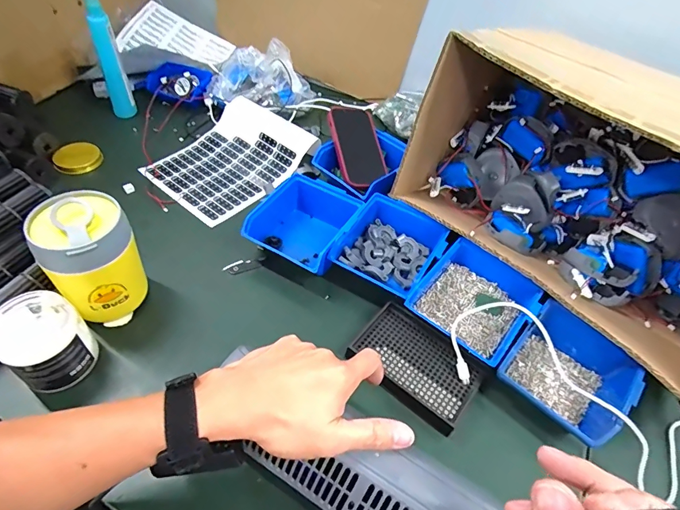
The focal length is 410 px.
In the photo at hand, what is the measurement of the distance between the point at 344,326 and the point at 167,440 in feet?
0.862

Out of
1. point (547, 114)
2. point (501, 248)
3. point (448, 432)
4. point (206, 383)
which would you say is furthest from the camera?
point (547, 114)

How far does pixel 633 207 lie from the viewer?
1.768 ft

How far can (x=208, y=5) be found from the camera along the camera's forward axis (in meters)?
1.223

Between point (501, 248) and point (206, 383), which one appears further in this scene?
point (501, 248)

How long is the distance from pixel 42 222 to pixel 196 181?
29.3 centimetres

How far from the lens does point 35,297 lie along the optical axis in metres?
0.398

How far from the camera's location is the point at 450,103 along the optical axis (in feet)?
1.818

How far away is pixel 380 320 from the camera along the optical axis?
49.5 cm

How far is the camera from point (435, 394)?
0.447 m

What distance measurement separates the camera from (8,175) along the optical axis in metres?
0.492

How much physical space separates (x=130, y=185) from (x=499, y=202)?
22.26 inches

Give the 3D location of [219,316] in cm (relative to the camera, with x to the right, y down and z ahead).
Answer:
(-15.5, 7.9, 51.2)

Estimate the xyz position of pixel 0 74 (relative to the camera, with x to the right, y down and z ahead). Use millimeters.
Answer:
(-665, -352, 757)

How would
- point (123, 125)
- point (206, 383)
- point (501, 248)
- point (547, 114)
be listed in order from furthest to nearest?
point (123, 125) → point (547, 114) → point (501, 248) → point (206, 383)

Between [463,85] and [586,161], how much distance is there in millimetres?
186

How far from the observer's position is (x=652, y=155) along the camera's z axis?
52.8cm

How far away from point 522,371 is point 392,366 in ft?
0.490

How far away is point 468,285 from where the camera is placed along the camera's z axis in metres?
0.536

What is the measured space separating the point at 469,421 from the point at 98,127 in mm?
771

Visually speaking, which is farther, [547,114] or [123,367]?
[547,114]

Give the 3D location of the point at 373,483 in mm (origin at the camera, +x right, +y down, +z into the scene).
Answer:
(25, 178, 318)

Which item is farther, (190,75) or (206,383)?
(190,75)
